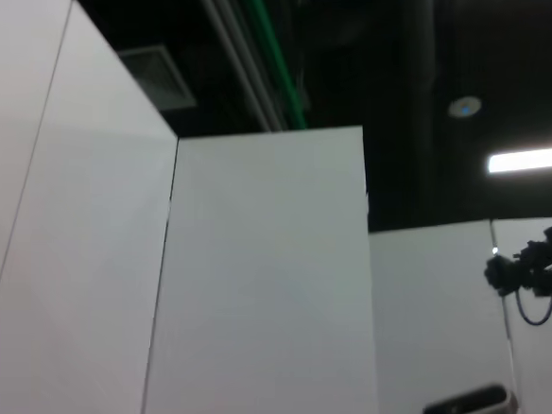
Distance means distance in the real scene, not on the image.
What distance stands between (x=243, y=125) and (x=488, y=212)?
1.512m

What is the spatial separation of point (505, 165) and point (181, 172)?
2673 millimetres

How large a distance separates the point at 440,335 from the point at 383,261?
10.23 inches

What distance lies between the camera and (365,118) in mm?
3183

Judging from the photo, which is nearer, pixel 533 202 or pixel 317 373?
pixel 317 373

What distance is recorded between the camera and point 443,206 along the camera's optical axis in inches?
134.23

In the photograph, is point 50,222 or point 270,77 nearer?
point 50,222

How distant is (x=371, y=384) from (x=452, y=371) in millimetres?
528

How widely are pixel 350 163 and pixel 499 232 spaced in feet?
2.095

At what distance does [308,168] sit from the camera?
108.0 centimetres

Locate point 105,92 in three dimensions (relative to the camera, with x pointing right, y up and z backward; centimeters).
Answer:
(-27.2, 18.3, -92.0)

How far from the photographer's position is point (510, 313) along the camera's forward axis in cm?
134.5

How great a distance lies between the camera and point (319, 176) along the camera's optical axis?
1066 millimetres

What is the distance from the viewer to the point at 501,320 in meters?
1.349

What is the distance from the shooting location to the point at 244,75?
254.0 centimetres

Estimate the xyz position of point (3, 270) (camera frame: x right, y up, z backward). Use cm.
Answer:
(-30.2, -7.1, -63.8)

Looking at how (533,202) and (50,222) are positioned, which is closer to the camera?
(50,222)

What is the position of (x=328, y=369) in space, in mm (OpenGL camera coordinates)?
(80, -249, -884)

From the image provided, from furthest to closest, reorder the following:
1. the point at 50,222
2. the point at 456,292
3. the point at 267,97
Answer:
the point at 267,97, the point at 456,292, the point at 50,222

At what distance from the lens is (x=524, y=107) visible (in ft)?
10.222

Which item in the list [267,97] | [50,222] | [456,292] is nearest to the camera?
[50,222]

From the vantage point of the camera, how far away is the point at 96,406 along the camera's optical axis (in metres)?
0.780

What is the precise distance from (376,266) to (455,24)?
1.730 metres
